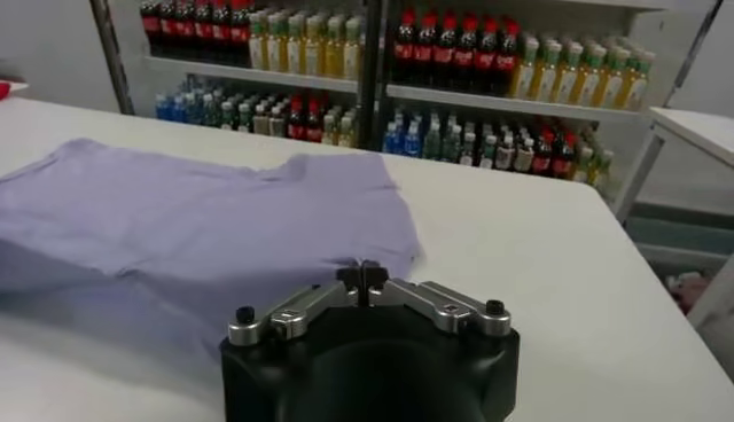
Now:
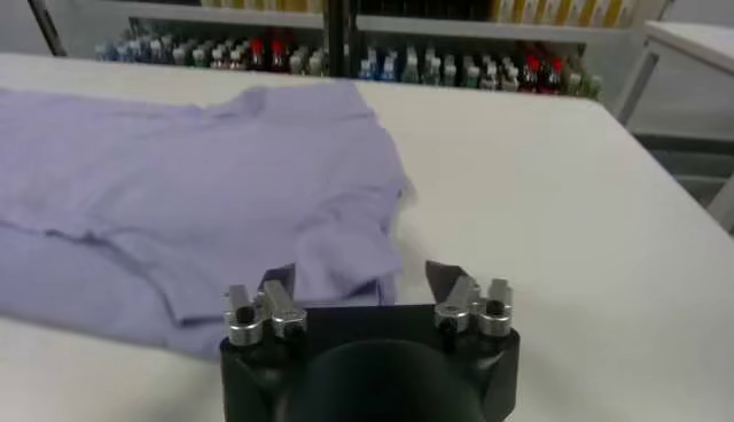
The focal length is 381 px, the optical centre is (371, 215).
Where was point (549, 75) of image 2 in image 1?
[563, 147]
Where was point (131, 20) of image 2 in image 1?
[188, 75]
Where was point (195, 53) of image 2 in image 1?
[241, 106]
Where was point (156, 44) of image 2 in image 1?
[208, 96]
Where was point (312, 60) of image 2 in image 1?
[344, 119]
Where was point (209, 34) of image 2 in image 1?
[254, 90]
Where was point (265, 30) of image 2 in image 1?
[304, 90]
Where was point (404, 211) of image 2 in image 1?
[413, 274]
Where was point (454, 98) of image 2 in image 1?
[469, 175]
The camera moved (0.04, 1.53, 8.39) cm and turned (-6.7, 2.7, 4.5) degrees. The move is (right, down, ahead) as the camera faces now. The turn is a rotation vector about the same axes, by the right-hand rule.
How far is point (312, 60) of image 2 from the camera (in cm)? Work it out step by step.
In image 1: (344, 119)
Lens distortion: small
With the camera's turn undone = (344, 119) rotated by (6.7, -2.7, -4.5) degrees = (315, 73)
Disparity in y = 73 - 60 = 13 px
Pixels from centre = 73 - 215 = -142 px
Depth = (focal length * move down - pixels from centre * move ahead) / disparity = (381 * 1.53 - (-142) * 8.39) / 13 = (582.93 - (-1191.38)) / 13 = 1774.31 / 13 = 136.5 cm
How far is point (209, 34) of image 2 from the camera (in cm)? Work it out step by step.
In image 1: (254, 90)
Lens distortion: small
With the camera's turn undone = (254, 90) rotated by (6.7, -2.7, -4.5) degrees = (216, 47)
Disparity in y = 47 - 34 = 13 px
Pixels from centre = 47 - 215 = -168 px
Depth = (focal length * move down - pixels from centre * move ahead) / disparity = (381 * 1.53 - (-168) * 8.39) / 13 = (582.93 - (-1409.52)) / 13 = 1992.45 / 13 = 153.3 cm
